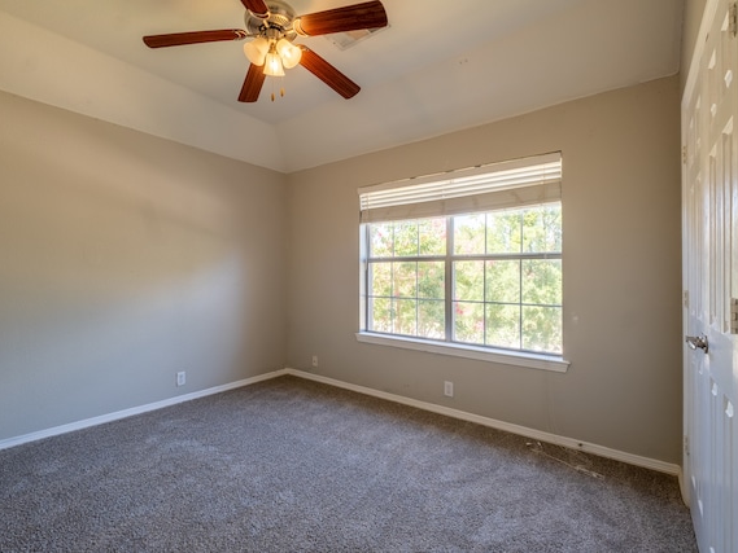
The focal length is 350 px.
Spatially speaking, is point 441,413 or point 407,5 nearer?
point 407,5

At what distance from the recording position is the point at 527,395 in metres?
2.70

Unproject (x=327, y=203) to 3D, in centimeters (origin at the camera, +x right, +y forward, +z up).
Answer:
(-48, 394, 83)

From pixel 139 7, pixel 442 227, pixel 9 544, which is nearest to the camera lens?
pixel 9 544

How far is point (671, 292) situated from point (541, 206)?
3.15 feet

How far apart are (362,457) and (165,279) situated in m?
2.39

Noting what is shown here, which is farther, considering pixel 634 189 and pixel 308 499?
pixel 634 189

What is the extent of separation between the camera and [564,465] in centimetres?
229

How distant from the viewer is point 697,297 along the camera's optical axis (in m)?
1.62

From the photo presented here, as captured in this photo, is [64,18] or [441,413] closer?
[64,18]

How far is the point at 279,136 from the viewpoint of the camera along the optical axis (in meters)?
3.88

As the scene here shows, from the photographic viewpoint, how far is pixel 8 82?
92.1 inches

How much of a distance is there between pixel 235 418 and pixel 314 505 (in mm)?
1387

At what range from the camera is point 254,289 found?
3992 millimetres

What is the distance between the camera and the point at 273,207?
4185 millimetres

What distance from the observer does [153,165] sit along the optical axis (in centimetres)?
314

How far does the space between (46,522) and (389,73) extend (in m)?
3.51

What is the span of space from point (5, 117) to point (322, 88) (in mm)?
2312

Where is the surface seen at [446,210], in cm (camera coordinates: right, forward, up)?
(68, 312, 59)

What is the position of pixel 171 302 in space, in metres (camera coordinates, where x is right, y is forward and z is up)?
(-1.89, 3.27, -0.25)

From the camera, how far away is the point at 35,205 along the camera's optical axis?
8.23 ft

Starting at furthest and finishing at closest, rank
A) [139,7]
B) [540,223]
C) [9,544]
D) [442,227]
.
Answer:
[442,227] → [540,223] → [139,7] → [9,544]

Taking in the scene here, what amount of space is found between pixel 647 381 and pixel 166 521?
114 inches
